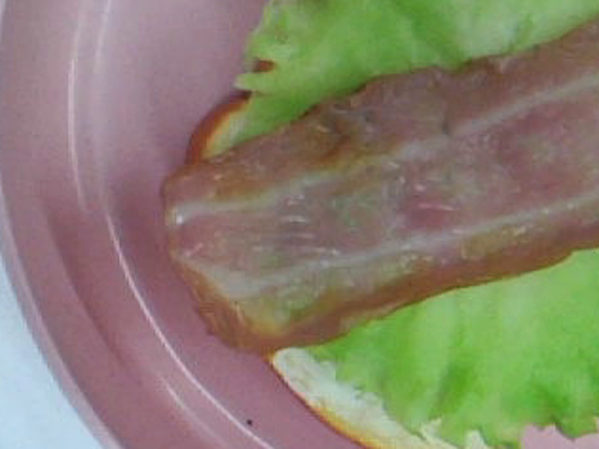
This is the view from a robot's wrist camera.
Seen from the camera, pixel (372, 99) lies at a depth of 17.6 cm.
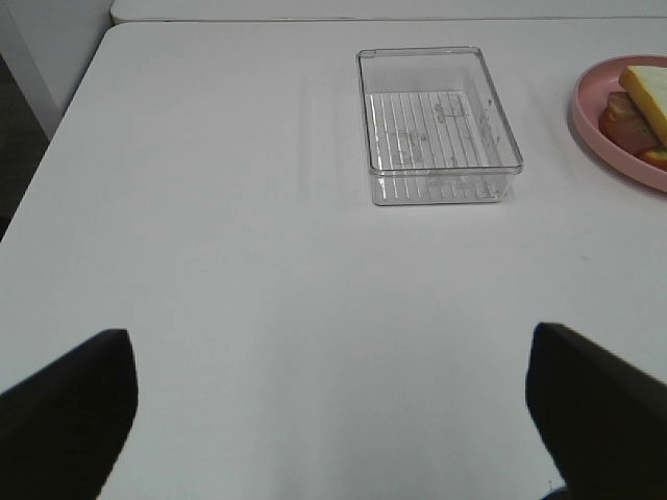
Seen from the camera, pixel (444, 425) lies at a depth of 34.5 cm.
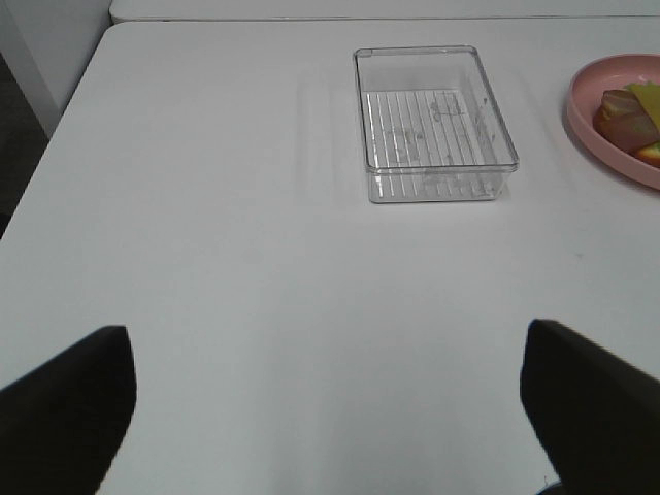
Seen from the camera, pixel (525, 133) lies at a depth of 53.9 cm.
